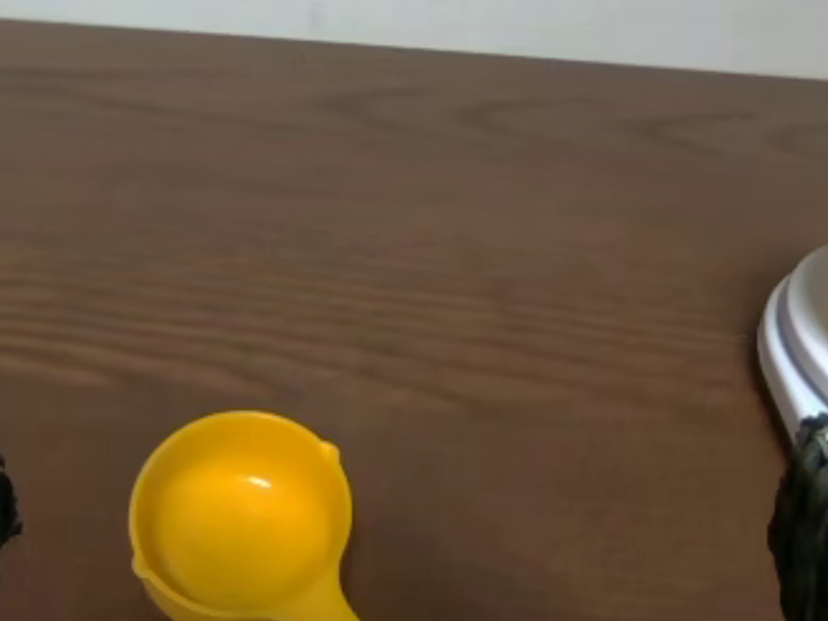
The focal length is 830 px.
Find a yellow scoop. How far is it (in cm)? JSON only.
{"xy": [244, 503], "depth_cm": 26.5}
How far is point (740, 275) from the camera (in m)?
0.406
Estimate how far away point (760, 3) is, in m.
0.588
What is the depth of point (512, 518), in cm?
27.9
